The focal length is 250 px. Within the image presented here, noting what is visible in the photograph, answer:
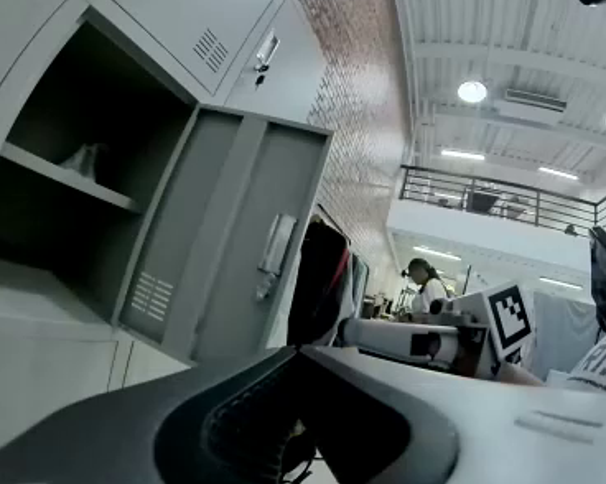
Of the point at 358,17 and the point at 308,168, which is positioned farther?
the point at 358,17

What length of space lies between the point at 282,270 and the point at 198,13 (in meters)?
0.478

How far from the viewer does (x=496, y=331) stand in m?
0.185

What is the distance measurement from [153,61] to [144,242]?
30.0cm

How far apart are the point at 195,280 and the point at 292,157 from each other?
248 millimetres

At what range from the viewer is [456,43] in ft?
10.369

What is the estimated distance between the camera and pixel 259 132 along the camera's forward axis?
1.263ft

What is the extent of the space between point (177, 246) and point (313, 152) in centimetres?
26.9

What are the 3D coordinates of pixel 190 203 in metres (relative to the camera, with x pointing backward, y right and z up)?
(-0.382, -0.185, 0.063)

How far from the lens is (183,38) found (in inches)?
12.63

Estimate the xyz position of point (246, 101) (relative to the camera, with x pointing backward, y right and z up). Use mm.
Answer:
(-494, -124, 312)

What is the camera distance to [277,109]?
1.952ft

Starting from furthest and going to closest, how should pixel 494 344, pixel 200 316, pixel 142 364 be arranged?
pixel 142 364 > pixel 200 316 > pixel 494 344

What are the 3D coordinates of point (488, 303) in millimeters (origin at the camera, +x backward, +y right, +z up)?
(-195, 168, -57)

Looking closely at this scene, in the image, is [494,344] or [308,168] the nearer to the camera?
[494,344]

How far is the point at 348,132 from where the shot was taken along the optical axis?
2.173m

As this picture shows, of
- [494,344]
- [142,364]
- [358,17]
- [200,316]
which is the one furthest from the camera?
[358,17]

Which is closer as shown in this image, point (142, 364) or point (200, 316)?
point (200, 316)

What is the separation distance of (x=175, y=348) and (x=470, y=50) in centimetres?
533.9

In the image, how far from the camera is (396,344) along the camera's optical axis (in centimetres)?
19.8

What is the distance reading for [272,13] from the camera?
0.476 metres

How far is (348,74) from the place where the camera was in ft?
6.287

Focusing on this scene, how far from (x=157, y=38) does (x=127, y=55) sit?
2.11 inches
